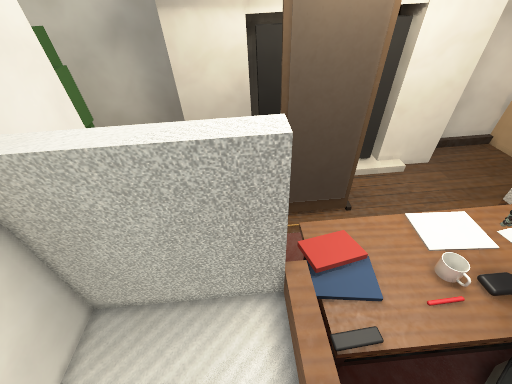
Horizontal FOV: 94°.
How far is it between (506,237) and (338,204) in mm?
969

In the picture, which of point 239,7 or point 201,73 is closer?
point 239,7

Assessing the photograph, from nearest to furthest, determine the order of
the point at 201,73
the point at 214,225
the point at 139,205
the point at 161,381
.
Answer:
the point at 139,205 → the point at 214,225 → the point at 161,381 → the point at 201,73

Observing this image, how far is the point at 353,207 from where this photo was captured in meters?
2.001

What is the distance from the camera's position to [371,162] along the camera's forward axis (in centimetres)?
237.8

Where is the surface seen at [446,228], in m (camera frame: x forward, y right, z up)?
(1.204, 0.966, -0.185)

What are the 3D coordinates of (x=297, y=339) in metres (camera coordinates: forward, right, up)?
(0.650, 0.114, -0.404)

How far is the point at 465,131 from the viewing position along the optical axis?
8.762 ft

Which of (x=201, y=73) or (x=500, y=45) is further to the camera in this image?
(x=500, y=45)

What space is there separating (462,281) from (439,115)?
173.4 cm

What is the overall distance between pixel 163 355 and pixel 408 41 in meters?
2.465

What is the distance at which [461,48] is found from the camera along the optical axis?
1.791m

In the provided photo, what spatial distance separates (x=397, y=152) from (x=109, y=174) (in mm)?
2540

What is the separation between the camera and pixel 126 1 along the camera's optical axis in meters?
1.753

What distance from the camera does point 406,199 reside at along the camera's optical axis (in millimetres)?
2046

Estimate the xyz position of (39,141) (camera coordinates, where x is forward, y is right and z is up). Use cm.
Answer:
(50.4, -46.0, 10.7)

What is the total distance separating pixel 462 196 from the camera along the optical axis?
2.043 metres

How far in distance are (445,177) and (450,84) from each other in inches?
32.59

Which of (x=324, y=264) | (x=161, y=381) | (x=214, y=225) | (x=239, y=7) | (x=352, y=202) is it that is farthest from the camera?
(x=352, y=202)

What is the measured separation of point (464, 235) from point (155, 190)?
1.416 meters

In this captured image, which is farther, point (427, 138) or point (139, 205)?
point (427, 138)

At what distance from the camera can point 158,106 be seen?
2.251 metres

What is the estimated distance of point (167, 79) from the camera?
210.8cm
